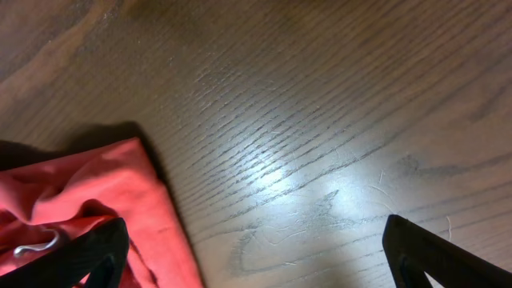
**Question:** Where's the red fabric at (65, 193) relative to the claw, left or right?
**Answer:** Left

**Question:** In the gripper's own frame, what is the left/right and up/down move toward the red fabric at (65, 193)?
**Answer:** Left 13.7 cm, down 4.0 cm

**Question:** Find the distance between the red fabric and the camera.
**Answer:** 18.7 cm

